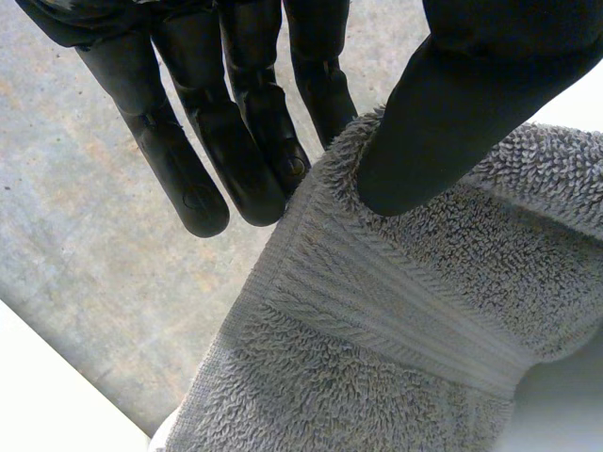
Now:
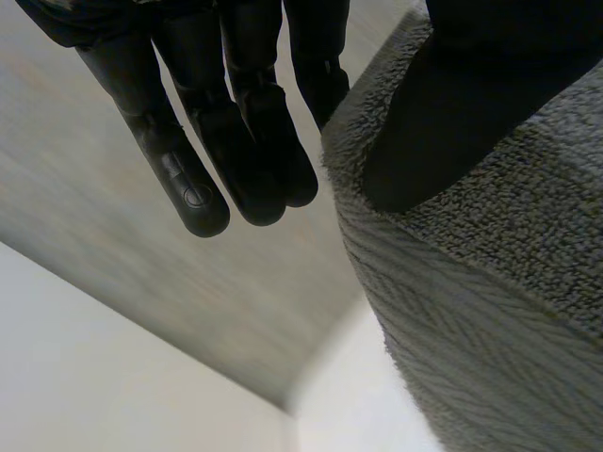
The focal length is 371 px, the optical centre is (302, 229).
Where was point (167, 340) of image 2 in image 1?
[46, 340]
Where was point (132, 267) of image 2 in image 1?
[32, 266]
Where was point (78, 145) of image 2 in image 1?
[15, 147]
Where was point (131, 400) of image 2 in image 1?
out of view
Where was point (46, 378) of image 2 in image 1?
out of view
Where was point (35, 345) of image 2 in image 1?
out of view
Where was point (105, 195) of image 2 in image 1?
[28, 196]
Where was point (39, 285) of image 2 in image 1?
out of view
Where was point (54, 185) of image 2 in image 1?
out of view
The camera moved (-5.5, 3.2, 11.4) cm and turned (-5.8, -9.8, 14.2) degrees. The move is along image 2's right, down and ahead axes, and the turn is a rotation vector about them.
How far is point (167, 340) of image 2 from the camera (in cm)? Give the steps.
In image 1: (46, 340)
Lens distortion: small
Corrected for the turn = (46, 340) rotated by (5.8, 9.8, -14.2) degrees = (161, 338)
Parallax in x = 161 − 167 = -6 px, too small to triangulate
Depth by eye ≈ 58.5 cm
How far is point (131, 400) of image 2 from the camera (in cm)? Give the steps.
In image 1: out of view, so can't triangulate
Depth by eye ≈ 44.9 cm
